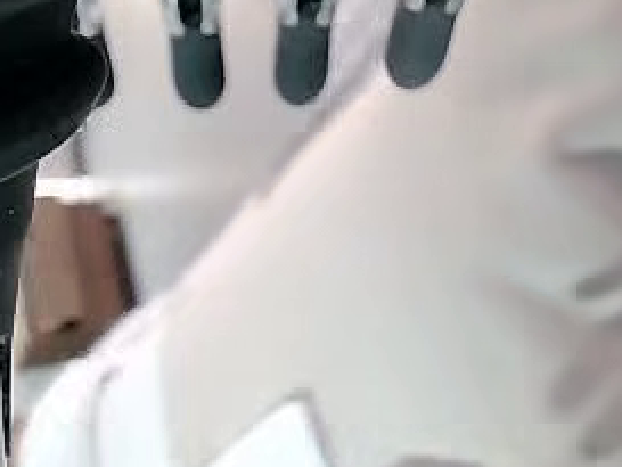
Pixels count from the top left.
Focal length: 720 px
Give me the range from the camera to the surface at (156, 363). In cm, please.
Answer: 81.3 cm
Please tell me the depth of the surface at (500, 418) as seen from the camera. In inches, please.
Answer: 17.1 in
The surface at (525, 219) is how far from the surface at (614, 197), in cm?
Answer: 5.0 cm
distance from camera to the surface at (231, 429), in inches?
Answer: 24.7 in
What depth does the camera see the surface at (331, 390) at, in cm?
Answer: 51.8 cm
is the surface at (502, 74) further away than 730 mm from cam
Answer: No
